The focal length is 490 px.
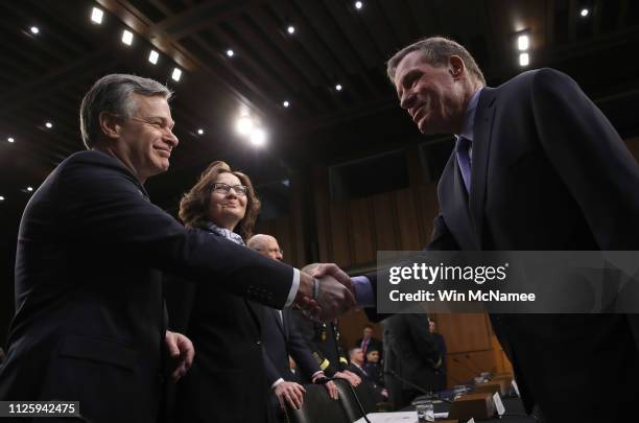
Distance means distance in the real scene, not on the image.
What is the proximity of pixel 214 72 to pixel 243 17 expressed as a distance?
96 cm

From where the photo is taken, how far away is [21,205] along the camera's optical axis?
927 cm

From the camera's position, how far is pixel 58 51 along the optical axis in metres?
5.77

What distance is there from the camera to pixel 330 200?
30.6ft

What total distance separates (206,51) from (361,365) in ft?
15.6

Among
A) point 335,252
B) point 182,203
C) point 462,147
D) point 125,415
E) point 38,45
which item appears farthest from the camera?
point 335,252

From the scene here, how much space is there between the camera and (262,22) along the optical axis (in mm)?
5508

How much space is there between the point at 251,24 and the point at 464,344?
5.83 m

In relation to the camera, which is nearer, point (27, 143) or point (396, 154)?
point (27, 143)

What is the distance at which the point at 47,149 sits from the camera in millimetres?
7652

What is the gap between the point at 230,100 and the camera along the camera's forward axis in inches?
267

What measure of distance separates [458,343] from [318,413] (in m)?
6.61

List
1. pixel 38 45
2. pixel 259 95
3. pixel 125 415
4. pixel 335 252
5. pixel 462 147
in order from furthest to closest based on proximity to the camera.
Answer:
pixel 335 252
pixel 259 95
pixel 38 45
pixel 462 147
pixel 125 415

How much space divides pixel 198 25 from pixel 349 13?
1679 mm

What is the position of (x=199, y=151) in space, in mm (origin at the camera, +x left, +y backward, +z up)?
(2054, -8391, 1023)

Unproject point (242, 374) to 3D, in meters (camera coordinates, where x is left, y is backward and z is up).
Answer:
(0.26, -1.65, -0.55)

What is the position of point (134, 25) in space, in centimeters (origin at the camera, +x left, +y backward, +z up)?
(202, -532, 203)

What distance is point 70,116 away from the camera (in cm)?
697

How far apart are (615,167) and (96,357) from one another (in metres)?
1.07

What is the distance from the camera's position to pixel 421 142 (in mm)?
8781

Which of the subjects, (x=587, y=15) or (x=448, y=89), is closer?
(x=448, y=89)

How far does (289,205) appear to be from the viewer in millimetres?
9922

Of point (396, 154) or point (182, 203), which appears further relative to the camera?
point (396, 154)
